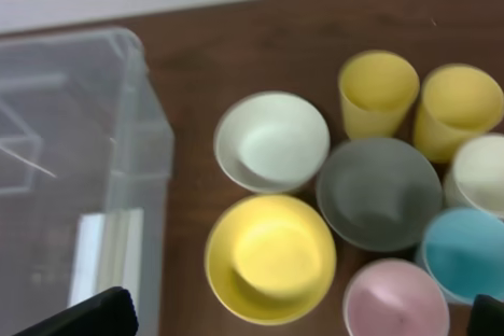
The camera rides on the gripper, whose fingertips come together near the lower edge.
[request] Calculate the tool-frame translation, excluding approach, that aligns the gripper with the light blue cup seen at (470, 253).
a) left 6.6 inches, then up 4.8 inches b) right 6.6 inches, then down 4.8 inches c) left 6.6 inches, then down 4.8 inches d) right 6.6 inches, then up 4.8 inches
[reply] b
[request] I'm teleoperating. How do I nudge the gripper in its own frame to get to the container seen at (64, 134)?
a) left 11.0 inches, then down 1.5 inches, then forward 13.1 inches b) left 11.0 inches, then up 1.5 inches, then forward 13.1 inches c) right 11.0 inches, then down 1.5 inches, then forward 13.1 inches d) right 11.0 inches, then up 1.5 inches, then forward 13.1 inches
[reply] a
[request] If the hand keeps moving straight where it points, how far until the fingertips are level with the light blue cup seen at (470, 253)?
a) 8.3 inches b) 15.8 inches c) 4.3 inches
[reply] a
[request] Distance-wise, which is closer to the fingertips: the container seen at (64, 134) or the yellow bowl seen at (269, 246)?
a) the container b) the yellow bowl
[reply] b
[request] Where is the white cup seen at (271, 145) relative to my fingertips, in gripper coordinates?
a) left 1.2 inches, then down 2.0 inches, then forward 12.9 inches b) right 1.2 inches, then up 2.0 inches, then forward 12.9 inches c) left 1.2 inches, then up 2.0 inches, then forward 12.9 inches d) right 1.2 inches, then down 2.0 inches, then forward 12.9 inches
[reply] a
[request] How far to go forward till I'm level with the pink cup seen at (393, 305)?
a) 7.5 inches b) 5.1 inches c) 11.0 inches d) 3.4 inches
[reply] a
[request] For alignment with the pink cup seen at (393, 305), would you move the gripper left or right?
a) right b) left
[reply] a
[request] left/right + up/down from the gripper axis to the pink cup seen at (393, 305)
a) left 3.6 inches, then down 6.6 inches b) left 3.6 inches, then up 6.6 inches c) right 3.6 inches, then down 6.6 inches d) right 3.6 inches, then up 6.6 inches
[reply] c
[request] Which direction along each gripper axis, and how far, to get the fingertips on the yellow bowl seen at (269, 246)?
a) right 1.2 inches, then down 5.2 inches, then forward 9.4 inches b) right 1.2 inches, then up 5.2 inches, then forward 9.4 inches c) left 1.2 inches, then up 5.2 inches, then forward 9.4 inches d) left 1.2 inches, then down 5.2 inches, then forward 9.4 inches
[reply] d
